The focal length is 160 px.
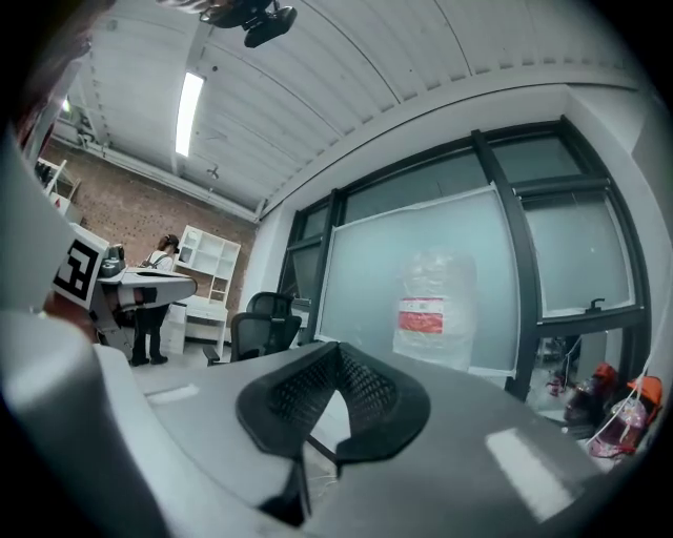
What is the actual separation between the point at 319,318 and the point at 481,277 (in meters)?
1.422

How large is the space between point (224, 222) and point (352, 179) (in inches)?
98.12

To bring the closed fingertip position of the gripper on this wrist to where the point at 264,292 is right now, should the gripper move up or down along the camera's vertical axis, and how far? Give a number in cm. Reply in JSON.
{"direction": "down", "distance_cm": 12.0}

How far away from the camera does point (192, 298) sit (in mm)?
2027

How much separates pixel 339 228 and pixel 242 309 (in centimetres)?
215.7

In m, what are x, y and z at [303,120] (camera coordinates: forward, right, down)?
(1.308, -0.374, -1.525)

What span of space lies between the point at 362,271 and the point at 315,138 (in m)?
1.588

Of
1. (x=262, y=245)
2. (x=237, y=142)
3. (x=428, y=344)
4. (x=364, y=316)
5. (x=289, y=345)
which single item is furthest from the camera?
(x=262, y=245)

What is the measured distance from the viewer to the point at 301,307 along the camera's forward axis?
176.8 centimetres

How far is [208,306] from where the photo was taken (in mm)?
2007

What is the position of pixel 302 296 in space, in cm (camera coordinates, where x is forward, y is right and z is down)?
(200.9, -47.4, 42.0)

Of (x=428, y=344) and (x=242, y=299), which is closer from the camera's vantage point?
(x=428, y=344)

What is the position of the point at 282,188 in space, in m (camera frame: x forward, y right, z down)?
(2.386, -0.930, -1.255)

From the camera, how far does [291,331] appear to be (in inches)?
41.43

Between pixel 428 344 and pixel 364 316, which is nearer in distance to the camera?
pixel 428 344

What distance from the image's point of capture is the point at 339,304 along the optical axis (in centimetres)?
149.4

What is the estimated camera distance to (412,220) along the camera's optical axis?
120.8 centimetres

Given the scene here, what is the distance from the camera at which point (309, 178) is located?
1913 millimetres

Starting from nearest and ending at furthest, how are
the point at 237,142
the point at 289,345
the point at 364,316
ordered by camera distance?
the point at 289,345 < the point at 364,316 < the point at 237,142

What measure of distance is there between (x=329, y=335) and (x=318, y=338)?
157 millimetres

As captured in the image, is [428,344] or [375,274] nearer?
[428,344]

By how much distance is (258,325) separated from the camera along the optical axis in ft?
2.818

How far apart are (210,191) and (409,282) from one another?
124.86 inches

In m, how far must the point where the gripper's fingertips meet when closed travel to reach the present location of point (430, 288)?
0.412

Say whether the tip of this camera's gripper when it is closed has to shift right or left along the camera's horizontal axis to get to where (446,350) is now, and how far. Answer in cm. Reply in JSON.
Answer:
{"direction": "right", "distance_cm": 30.1}

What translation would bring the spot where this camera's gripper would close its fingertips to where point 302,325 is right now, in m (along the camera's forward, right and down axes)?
(1.688, -0.428, 0.670)

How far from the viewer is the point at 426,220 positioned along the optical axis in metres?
1.125
